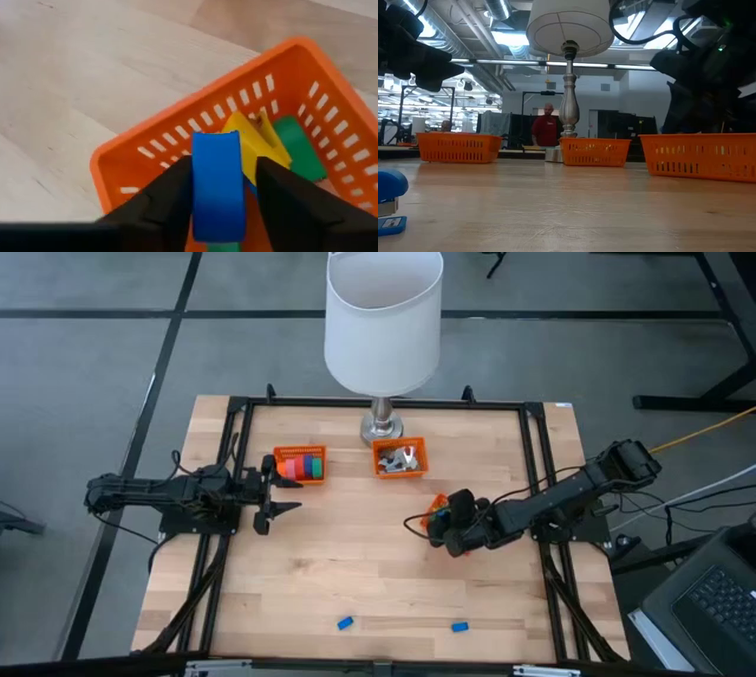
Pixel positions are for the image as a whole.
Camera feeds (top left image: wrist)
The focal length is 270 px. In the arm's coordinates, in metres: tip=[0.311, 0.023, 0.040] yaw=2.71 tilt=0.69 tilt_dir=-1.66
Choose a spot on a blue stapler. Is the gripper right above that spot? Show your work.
Blue stapler: pixel (217, 185)
Where the gripper would land: (227, 169)
Offset right in the picture ≈ 0.000 m
Offset up in the picture ≈ -0.008 m
Picture right, in the arm's axes = (cos(yaw), sin(yaw)) = (cos(2.71), sin(2.71)) = (-0.908, 0.418)
Picture up, in the arm's axes = (-sin(yaw), cos(yaw)) = (-0.418, -0.908)
Move = offset right · picture right + offset up · picture up = 0.000 · (-0.908, 0.418) + (-0.008) · (-0.418, -0.908) = (0.003, 0.007) m
Target = tip + move = (0.311, 0.023) + (0.003, 0.007) = (0.314, 0.030) m
Length of the move = √(0.003² + 0.007²) = 0.008 m
Lined up (within 0.02 m)? 0.008 < 0.02, so yes
